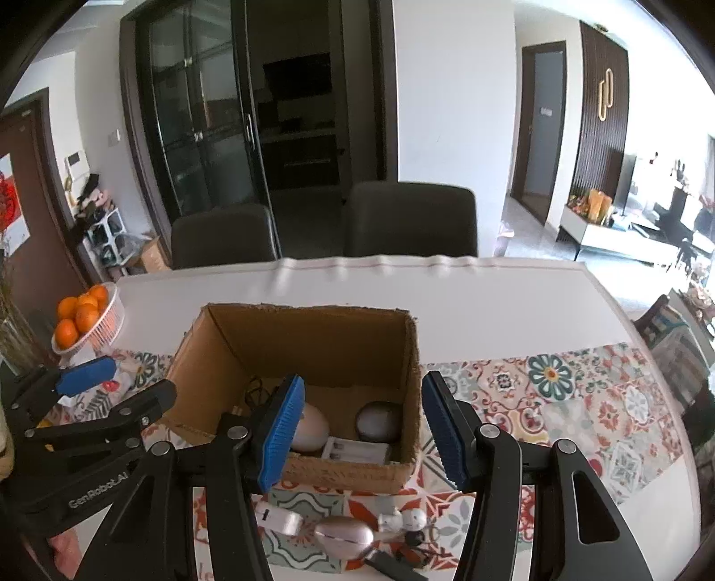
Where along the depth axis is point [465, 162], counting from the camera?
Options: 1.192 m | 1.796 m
1.192 m
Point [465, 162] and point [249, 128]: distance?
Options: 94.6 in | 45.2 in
45.2 in
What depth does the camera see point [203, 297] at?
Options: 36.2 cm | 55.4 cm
55.4 cm
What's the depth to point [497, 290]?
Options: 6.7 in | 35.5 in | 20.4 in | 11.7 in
20.4 in
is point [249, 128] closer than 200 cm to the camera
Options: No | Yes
Yes
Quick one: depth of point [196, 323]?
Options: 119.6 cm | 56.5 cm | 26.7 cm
26.7 cm
